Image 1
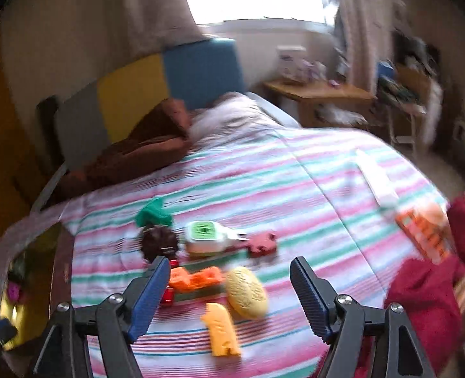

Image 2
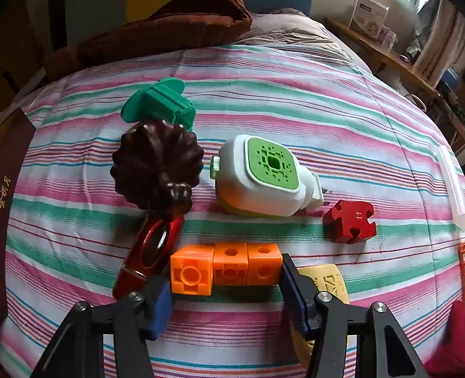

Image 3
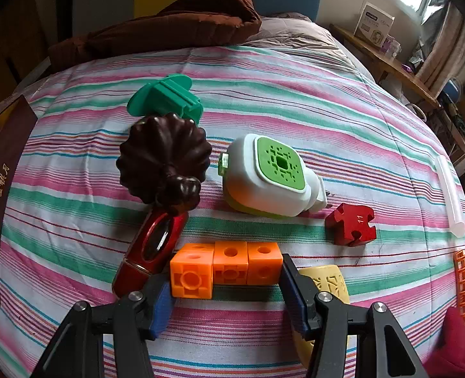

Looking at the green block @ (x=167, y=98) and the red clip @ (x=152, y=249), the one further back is the green block.
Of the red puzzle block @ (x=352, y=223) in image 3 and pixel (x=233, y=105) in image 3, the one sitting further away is pixel (x=233, y=105) in image 3.
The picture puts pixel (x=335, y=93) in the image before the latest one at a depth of 240 mm.
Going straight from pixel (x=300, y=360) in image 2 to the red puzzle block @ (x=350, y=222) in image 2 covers 105 mm.
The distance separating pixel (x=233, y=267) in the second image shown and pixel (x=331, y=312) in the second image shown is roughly 57 mm.
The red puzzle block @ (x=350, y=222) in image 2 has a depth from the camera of 131 mm.
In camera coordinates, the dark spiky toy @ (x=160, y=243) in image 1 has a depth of 265 mm.
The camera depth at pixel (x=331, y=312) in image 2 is 62 mm.
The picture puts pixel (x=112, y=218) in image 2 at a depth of 134 mm.
